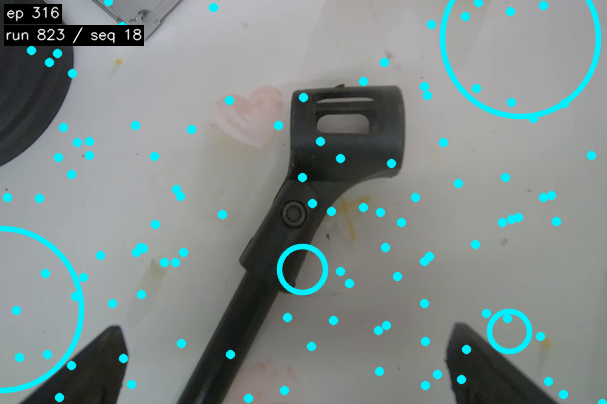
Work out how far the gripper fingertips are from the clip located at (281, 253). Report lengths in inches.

1.4 inches

